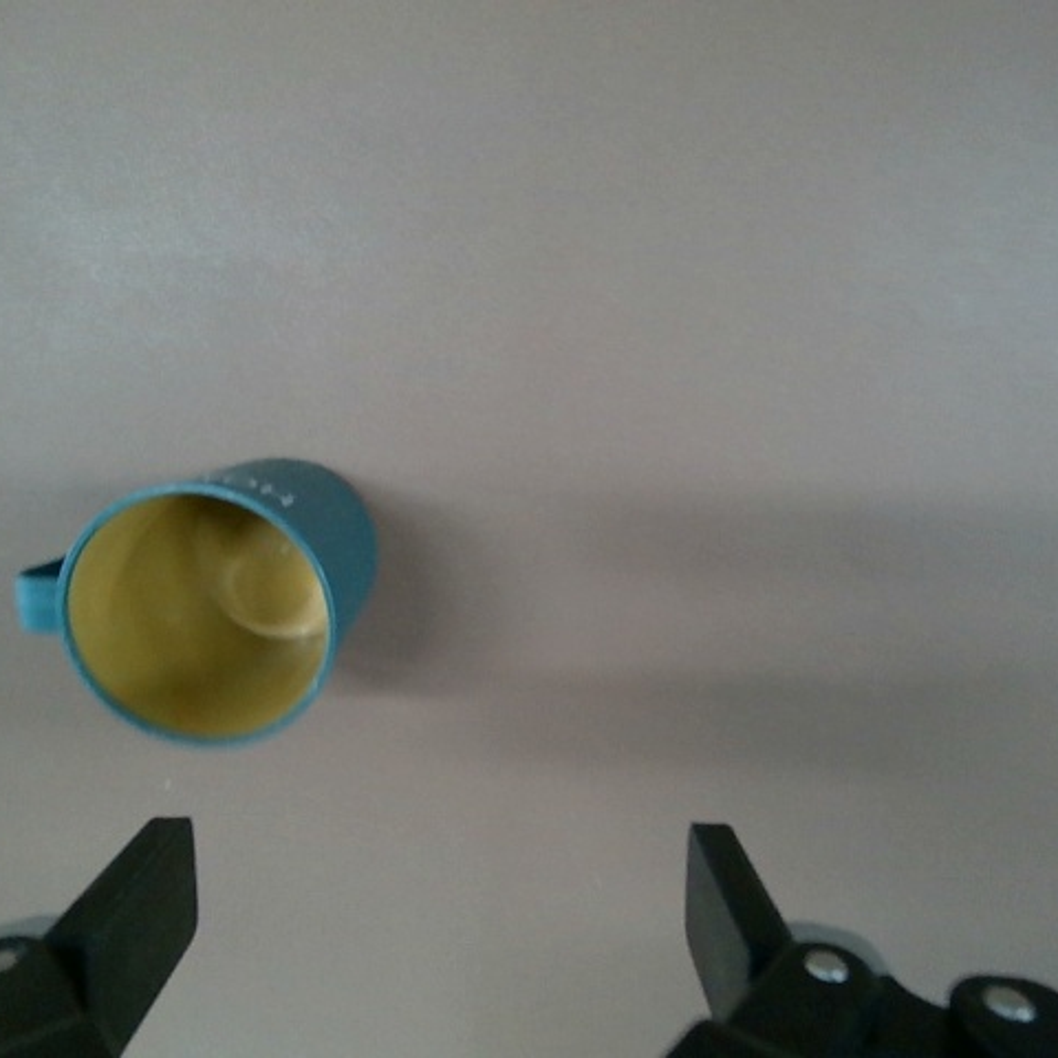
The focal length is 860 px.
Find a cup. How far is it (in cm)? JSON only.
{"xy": [203, 605], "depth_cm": 34.4}
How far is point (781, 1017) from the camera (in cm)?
9.5
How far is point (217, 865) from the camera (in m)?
0.377
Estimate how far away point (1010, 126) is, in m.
0.309
